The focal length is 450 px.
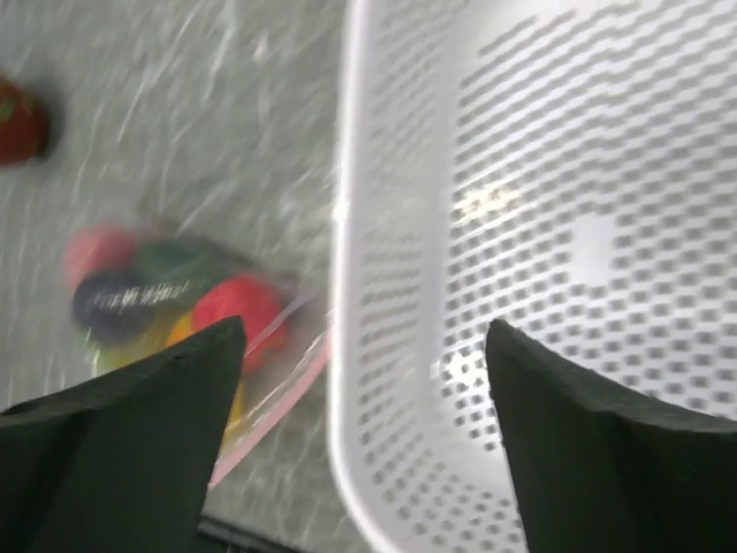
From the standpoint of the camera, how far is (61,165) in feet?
1.66

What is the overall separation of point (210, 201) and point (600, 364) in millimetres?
333

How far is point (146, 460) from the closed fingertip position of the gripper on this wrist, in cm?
7.5

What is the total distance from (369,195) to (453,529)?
188 mm

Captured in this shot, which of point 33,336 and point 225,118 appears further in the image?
point 33,336

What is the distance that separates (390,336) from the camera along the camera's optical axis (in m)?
0.26

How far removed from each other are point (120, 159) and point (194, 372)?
43.0 centimetres

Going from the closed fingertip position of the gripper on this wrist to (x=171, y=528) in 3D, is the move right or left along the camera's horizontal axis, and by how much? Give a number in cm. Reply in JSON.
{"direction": "left", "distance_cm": 4.1}

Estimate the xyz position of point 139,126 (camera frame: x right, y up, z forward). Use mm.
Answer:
(-232, 145, 438)

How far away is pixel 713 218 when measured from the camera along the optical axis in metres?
0.23

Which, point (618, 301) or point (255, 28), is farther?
point (255, 28)

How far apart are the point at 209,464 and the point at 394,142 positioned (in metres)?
0.19

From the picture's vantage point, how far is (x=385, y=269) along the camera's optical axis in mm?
252

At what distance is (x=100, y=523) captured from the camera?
0.08 metres

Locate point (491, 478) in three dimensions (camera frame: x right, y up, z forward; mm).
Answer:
(72, -130, 286)

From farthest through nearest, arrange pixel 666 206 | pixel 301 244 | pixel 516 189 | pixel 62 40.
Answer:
pixel 62 40
pixel 301 244
pixel 516 189
pixel 666 206

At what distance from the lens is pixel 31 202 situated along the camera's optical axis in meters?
0.54

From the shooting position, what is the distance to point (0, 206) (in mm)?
572

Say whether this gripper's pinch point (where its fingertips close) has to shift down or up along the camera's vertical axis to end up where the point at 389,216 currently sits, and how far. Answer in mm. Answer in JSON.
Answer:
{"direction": "up", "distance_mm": 51}

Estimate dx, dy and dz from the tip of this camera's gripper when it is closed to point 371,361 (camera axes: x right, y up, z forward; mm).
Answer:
(2, -30, 104)

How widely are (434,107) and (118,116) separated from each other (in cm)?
34.7

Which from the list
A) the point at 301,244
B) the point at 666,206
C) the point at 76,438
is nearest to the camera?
the point at 76,438

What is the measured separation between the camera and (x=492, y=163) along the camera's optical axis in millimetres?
282

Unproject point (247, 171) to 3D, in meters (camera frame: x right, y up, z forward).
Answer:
(-0.110, 0.087, 0.380)

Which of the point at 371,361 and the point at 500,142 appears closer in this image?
the point at 371,361

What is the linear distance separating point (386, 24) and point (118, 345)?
31.0 centimetres

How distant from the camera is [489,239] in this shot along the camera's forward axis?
11.23 inches
